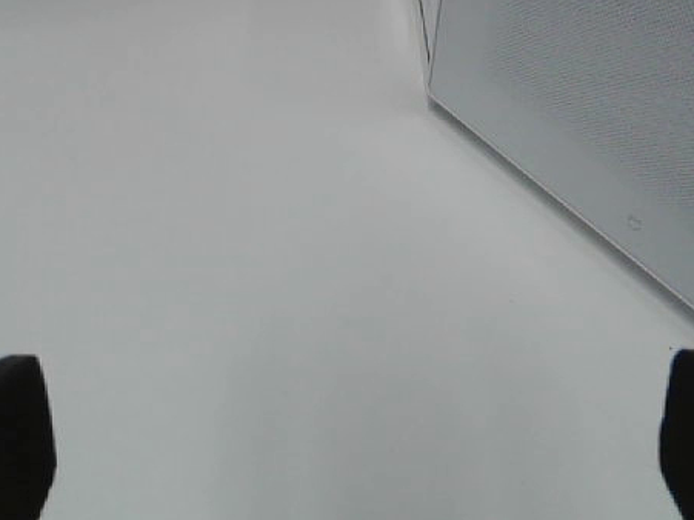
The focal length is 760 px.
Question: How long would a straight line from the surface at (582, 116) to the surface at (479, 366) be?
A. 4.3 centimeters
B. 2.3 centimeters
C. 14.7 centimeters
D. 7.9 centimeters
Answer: C. 14.7 centimeters

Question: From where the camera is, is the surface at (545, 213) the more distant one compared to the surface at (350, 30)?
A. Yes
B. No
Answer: B. No

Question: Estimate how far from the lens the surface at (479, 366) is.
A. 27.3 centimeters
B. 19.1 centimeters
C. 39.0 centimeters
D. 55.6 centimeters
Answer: C. 39.0 centimeters

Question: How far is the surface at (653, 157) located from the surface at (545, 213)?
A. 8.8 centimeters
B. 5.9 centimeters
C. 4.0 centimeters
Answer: A. 8.8 centimeters

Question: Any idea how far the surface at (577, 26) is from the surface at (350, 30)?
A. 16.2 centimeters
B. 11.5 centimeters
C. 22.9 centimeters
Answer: C. 22.9 centimeters

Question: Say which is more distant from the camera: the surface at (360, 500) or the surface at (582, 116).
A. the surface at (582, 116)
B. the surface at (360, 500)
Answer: A. the surface at (582, 116)

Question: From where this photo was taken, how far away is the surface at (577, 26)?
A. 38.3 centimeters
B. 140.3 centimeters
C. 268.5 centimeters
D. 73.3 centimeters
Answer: A. 38.3 centimeters

